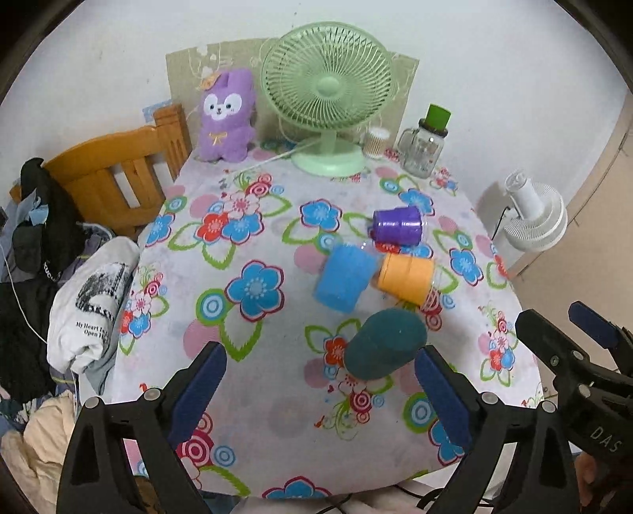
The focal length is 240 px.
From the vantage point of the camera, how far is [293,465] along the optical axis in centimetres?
22.1

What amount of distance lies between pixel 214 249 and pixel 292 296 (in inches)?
6.12

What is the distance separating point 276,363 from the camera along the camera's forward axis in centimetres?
28.9

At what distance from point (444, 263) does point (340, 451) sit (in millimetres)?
349

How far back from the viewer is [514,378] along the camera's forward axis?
0.289 metres

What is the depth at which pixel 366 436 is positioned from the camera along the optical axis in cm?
24.7

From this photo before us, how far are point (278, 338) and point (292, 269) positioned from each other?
0.109 metres

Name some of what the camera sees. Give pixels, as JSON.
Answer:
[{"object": "wooden chair", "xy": [119, 174]}]

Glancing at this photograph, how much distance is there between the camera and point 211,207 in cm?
42.0

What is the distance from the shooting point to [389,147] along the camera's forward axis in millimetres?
613

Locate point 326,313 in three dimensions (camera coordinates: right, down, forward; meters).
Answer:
(0.011, 0.052, 0.332)

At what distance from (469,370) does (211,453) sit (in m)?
0.378

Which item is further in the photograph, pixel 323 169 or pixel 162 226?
pixel 323 169

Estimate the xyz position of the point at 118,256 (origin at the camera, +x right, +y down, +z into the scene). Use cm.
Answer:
(-53.5, -5.1, 48.3)

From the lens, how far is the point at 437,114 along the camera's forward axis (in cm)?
40.2

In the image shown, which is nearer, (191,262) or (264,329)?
(264,329)

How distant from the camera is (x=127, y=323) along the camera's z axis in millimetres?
284

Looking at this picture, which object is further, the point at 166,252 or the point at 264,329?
the point at 166,252
